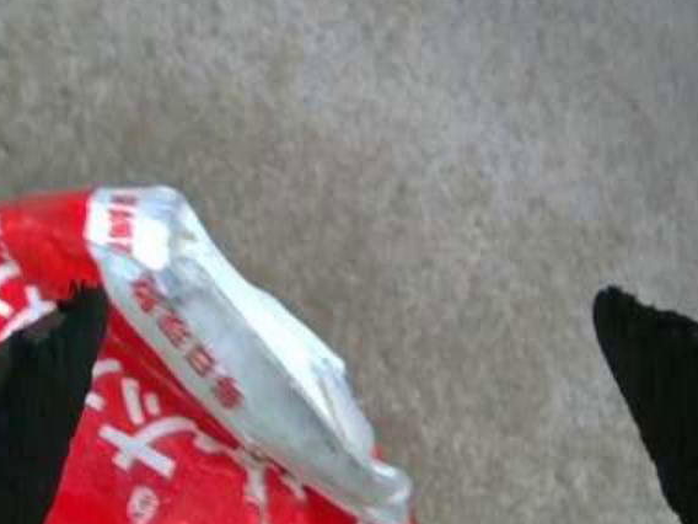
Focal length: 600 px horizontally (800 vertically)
> Let me know the depth of the point at (381, 262). Reply in plain English.
That's 21.4 cm.
> I need to know if the point at (554, 468) is closer than 10 cm to the camera. Yes or no?
no
> How far is the point at (581, 142) from where the picture was taken? Reply in plain English.
28.6 cm, roughly.
